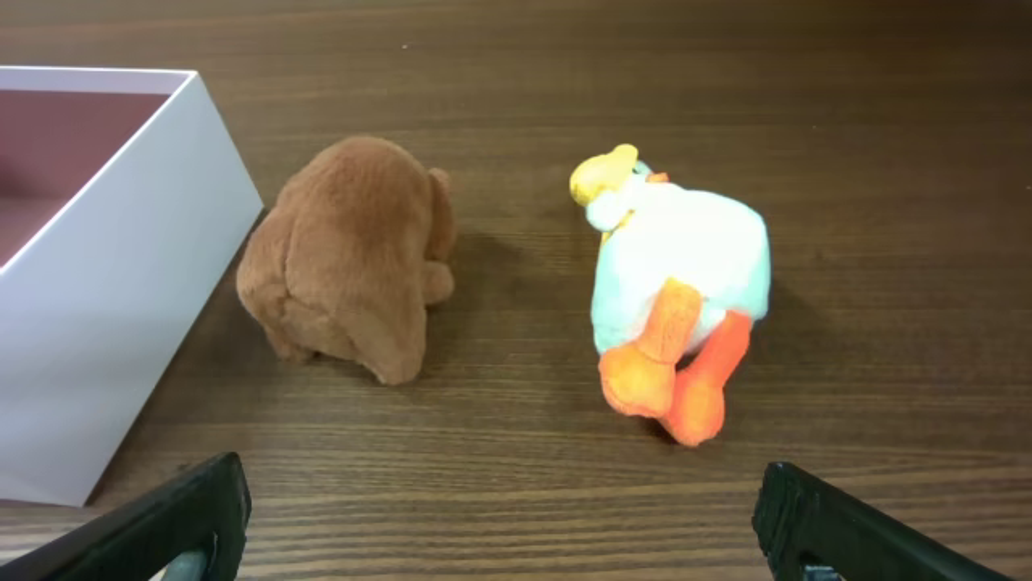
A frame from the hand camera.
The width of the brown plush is 0.09 m.
